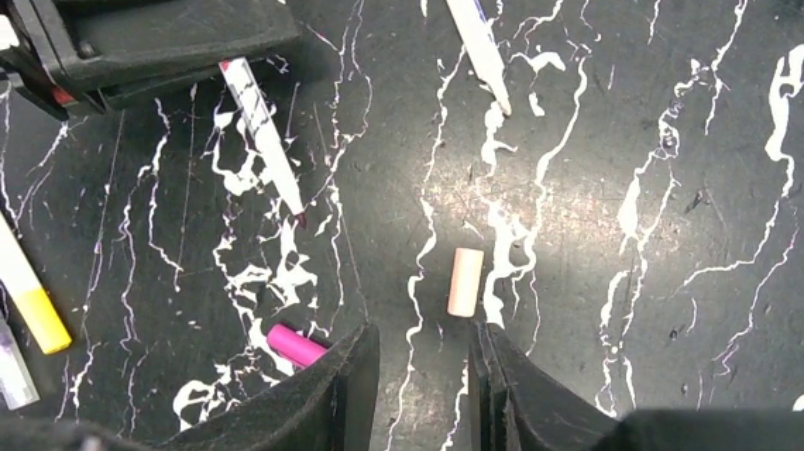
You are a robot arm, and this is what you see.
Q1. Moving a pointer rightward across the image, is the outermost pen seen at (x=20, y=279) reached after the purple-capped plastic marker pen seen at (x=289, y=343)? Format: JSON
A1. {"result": "no"}

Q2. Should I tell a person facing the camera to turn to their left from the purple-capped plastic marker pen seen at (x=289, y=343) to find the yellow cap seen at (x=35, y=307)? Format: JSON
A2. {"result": "no"}

